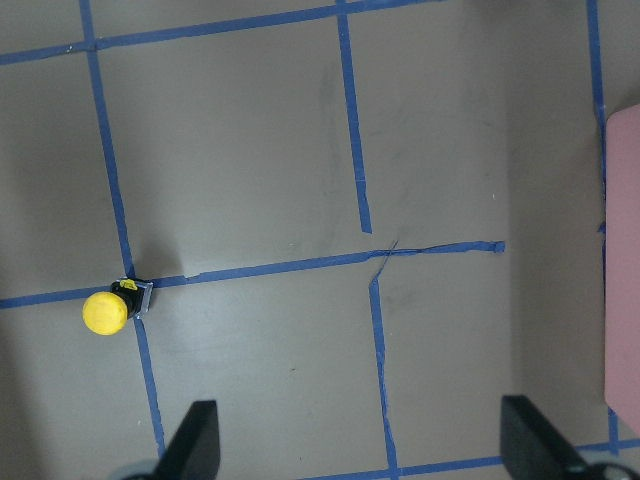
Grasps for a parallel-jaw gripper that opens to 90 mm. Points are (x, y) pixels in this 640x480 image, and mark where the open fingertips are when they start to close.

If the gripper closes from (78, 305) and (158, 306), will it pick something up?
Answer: Yes

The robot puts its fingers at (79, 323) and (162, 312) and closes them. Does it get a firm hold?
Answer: Yes

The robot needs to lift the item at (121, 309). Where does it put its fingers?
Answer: [[100, 278], [135, 333]]

